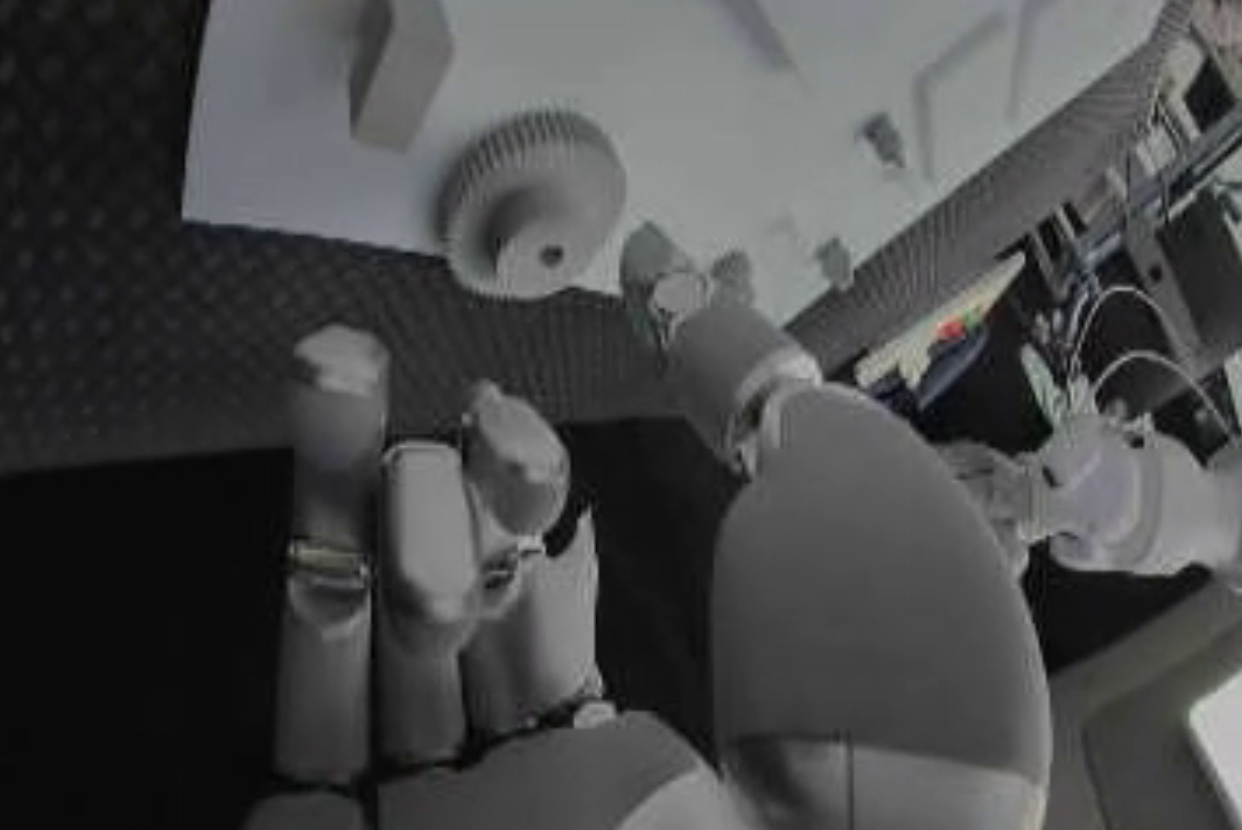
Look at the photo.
I'd like to know the width of the gear seen at (x=530, y=197). 2.2 inches
Compute the norm of the vector from the gear seen at (x=530, y=197) to the short peg seen at (x=404, y=50). 2.3 inches
Camera distance of the short peg seen at (x=404, y=50)? 2.5 inches
